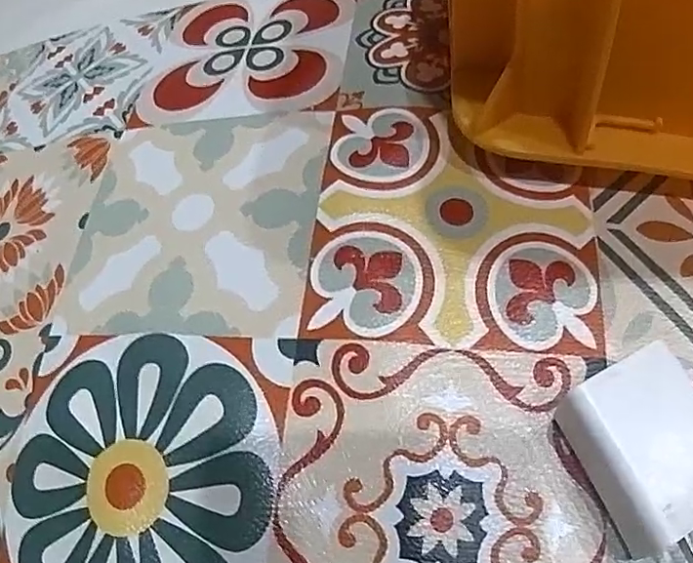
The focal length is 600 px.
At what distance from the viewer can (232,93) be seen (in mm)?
245

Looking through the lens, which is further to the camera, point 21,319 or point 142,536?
point 21,319

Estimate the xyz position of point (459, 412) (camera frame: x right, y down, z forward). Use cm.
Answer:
(3.1, 3.5, 16.0)

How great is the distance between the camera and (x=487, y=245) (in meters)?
0.19

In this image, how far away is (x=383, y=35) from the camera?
0.25m

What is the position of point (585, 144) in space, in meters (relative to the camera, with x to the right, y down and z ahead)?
(0.076, -0.048, 0.182)

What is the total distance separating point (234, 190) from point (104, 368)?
0.08m

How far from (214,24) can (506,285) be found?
20.0cm

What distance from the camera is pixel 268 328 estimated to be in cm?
18.2

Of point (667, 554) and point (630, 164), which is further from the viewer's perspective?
point (630, 164)

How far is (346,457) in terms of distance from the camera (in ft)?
0.52

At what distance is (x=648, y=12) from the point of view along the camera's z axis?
143mm

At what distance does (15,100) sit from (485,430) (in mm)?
287

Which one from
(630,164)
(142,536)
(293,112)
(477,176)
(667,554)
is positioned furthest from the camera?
(293,112)

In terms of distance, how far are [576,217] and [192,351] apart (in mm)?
131

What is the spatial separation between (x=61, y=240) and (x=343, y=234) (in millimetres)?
111

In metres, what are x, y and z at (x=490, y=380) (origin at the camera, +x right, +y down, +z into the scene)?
(0.041, 0.027, 0.164)

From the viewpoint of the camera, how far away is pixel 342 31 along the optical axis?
0.26 m

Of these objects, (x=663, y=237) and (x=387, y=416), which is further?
(x=663, y=237)

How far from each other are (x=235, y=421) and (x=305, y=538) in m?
0.04

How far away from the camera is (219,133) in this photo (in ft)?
0.76

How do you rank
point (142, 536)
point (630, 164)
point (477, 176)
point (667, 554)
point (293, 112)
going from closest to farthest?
point (667, 554) → point (142, 536) → point (630, 164) → point (477, 176) → point (293, 112)

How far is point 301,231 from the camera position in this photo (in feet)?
0.65
